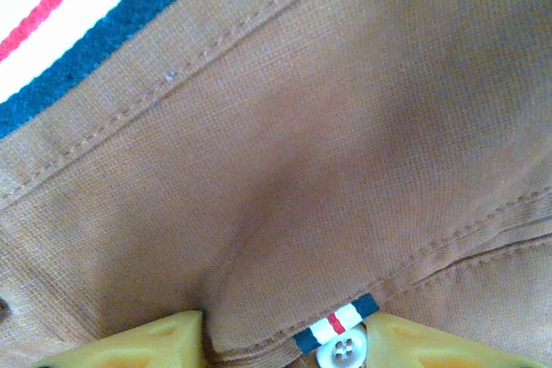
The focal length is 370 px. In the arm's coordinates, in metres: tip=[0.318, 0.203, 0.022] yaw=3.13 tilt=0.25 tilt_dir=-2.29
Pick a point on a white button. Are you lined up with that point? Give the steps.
White button: pixel (343, 351)
Spot straight below the gripper: (285, 329)
Gap right in the picture ~ 0.012 m
Gap up in the picture ~ 0.000 m
Picture right, in the arm's axes = (cos(yaw), sin(yaw)) = (cos(3.13), sin(3.13)) = (-1.000, 0.012)
Picture up, in the arm's axes = (-sin(yaw), cos(yaw)) = (-0.012, -1.000)
Move = gap right * picture right + gap up * picture up = 0.012 * (-1.000, 0.012) + 0.000 * (-0.012, -1.000) = (-0.012, 0.000) m
New position = tip + move = (0.318, 0.203) + (-0.012, 0.000) = (0.306, 0.203) m
Distance to move = sqrt((-0.012)**2 + 0.000**2) = 0.012 m
Lined up (within 0.02 m)? 0.012 < 0.02, so yes
